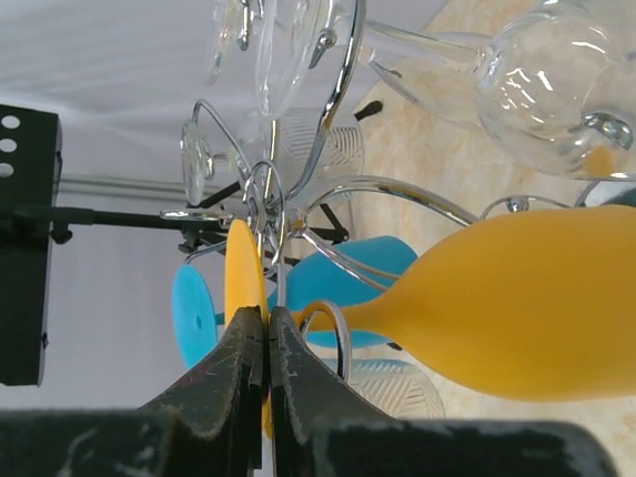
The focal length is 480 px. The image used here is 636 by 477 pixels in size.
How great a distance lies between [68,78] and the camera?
2.125ft

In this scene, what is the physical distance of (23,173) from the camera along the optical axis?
2.029 feet

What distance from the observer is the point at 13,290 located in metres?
0.544

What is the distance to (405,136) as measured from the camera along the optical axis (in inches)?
26.47

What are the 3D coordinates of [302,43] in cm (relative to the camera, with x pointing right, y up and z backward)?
(-0.5, 6.4, -16.0)

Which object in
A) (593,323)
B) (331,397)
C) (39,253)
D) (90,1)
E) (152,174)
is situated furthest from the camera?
(152,174)

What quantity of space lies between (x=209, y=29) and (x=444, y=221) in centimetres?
38.1

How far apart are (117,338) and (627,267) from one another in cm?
81.6

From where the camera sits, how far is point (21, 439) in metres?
0.031

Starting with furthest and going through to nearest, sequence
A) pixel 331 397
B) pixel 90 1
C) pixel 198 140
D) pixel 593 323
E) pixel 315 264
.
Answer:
pixel 90 1, pixel 315 264, pixel 198 140, pixel 593 323, pixel 331 397

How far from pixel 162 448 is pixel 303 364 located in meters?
0.065

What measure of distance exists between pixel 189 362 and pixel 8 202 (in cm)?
38.7

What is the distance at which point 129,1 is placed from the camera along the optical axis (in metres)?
0.550

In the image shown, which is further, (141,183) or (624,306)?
(141,183)

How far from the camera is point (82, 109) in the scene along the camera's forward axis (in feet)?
2.328

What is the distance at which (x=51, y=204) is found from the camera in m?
0.618

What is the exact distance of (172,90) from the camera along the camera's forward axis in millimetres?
702

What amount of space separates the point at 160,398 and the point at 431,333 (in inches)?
4.70

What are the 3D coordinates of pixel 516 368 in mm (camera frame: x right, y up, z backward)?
(68, -45, -170)

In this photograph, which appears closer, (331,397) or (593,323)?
(331,397)

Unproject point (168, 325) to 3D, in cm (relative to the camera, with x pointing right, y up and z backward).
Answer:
(-28.0, -16.2, -87.2)

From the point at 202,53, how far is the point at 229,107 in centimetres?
12.0

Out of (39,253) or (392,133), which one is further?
(392,133)
